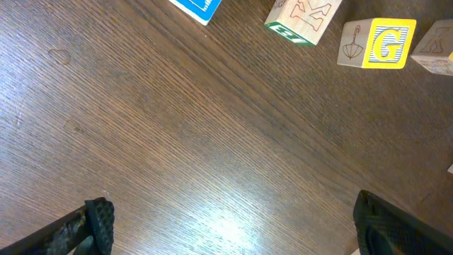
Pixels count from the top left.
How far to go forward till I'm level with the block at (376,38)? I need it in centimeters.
8.5

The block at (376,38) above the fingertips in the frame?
yes

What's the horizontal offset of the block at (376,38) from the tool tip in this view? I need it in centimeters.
right by 9.6

